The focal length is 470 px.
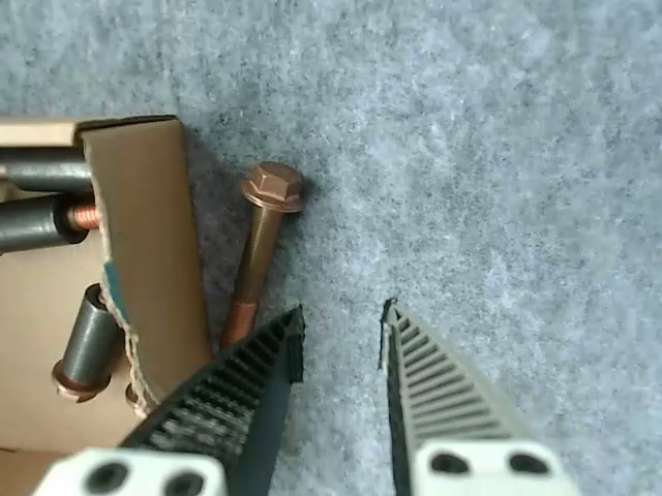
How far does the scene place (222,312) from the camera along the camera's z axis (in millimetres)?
176

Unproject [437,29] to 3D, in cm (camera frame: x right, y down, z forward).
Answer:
(3.0, -6.2, 13.1)

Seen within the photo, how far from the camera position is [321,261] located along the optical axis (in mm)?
162

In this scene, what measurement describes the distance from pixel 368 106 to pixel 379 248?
0.046 meters

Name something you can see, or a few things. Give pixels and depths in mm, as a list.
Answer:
- copper bolt (264,242): 151 mm
- cardboard box (145,231): 132 mm

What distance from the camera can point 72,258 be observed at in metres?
0.179

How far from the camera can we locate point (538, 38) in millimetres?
128

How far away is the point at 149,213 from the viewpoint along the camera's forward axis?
134mm

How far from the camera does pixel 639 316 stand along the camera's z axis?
148 millimetres

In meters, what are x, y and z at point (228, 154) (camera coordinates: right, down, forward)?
(-0.034, -0.031, 0.155)

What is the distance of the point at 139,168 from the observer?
0.428 feet

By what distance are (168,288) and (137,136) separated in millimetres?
46

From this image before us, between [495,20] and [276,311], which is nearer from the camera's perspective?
[495,20]

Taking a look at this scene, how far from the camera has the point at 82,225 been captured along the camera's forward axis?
0.521ft

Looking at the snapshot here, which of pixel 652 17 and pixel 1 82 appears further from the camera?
pixel 1 82

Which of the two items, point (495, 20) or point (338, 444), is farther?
point (338, 444)

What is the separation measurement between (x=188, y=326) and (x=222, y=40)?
0.093 metres

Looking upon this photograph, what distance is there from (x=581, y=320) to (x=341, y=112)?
0.102m
